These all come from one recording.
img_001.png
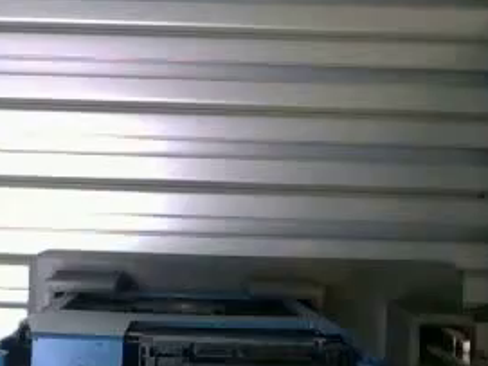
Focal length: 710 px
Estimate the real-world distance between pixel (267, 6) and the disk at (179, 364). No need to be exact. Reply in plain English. The vector from pixel (267, 6) to the disk at (179, 364) has a length of 22 centimeters.
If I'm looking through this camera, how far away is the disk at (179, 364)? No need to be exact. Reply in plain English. The disk at (179, 364) has a depth from the camera of 21 centimeters.
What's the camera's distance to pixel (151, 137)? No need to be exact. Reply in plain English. Looking through the camera, pixel (151, 137) is about 36 centimeters away.
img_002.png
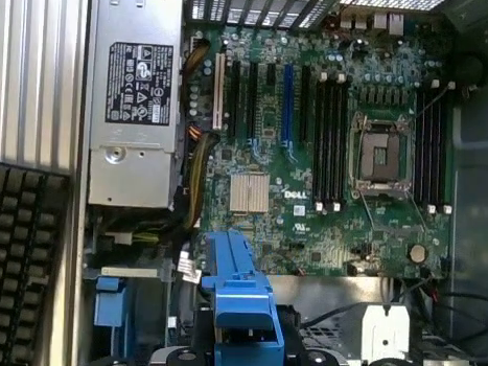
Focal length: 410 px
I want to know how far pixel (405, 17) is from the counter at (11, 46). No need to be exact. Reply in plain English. The distance of pixel (405, 17) from the counter at (11, 46) is about 47 centimeters.
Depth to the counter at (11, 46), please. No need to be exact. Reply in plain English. By my estimate, the counter at (11, 46) is 46 centimeters from the camera.
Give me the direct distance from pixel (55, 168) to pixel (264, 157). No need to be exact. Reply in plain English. The Euclidean distance from pixel (55, 168) to pixel (264, 157) measures 25 centimeters.
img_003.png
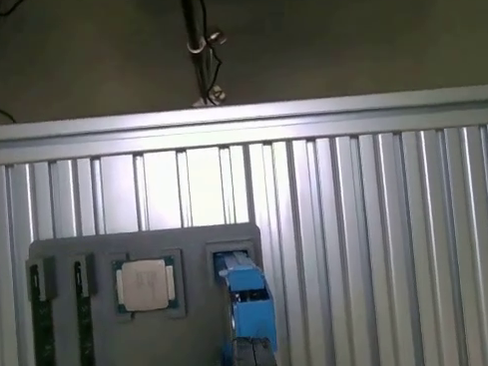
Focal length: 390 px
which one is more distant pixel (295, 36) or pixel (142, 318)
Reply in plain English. Between pixel (295, 36) and pixel (142, 318), the more distant from the lens is pixel (295, 36).
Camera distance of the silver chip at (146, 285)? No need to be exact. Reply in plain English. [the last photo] The silver chip at (146, 285) has a depth from the camera of 32 centimeters.
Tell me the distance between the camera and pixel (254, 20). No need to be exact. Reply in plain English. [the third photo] The distance from the camera to pixel (254, 20) is 122 centimeters.
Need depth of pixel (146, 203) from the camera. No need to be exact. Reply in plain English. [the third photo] The picture puts pixel (146, 203) at a depth of 35 centimeters.
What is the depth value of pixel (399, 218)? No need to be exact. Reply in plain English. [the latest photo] The picture puts pixel (399, 218) at a depth of 36 centimeters.
